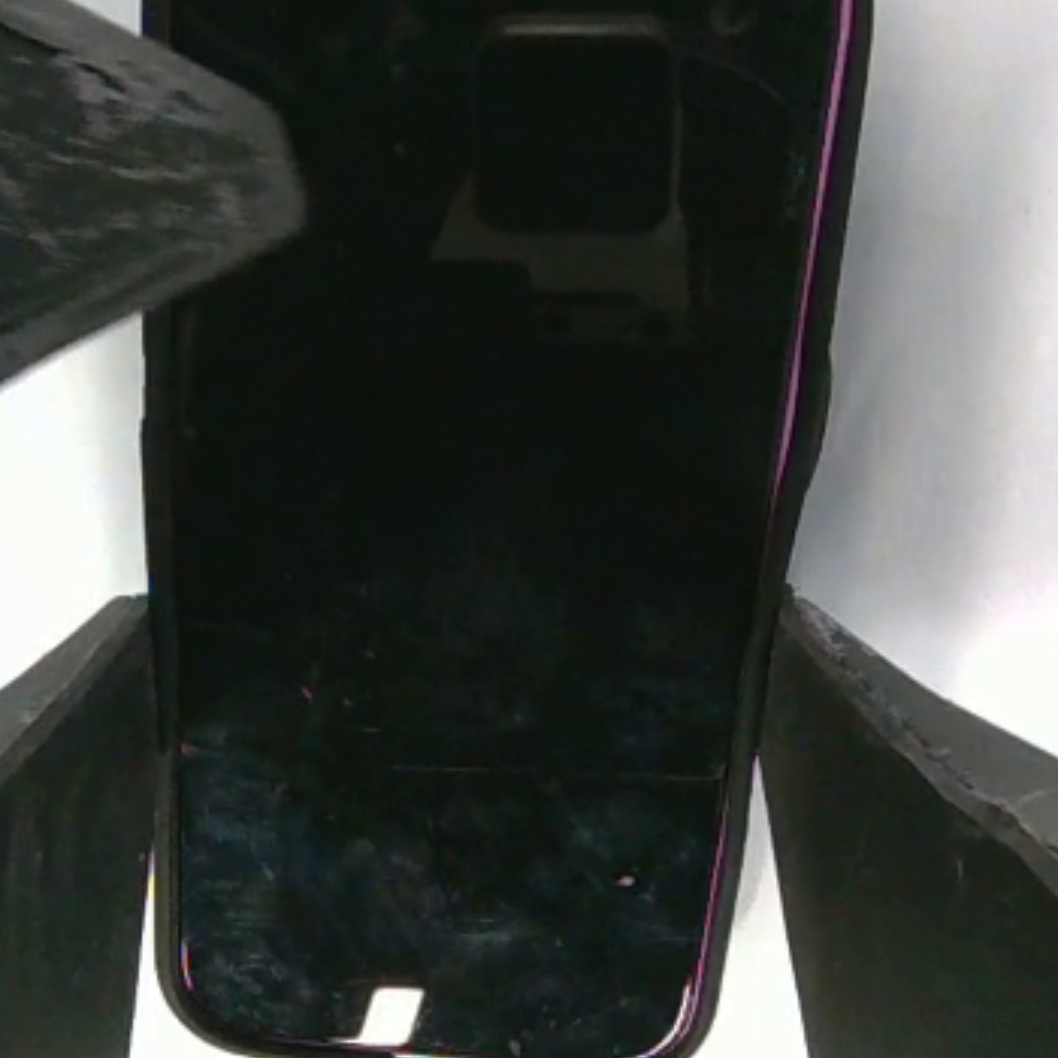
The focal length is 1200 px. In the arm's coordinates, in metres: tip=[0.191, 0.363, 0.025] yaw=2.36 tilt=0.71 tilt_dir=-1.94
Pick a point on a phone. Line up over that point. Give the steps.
Phone: at (485, 442)
Where the gripper would land: (464, 611)
Gap right in the picture ≈ 0.004 m
Gap up in the picture ≈ 0.022 m
Picture right, in the arm's axes = (cos(yaw), sin(yaw)) = (cos(2.36), sin(2.36)) = (-0.710, 0.704)
Picture up, in the arm's axes = (-sin(yaw), cos(yaw)) = (-0.704, -0.710)
Move = gap right × picture right + gap up × picture up = 0.004 × (-0.710, 0.704) + 0.022 × (-0.704, -0.710) = (-0.018, -0.013) m
Target = tip + move = (0.191, 0.363) + (-0.018, -0.013) = (0.173, 0.350) m
Length of the move = √((-0.018)² + (-0.013)²) = 0.022 m
Lined up before the move (within 0.02 m)? 0.022 ≥ 0.02, so no
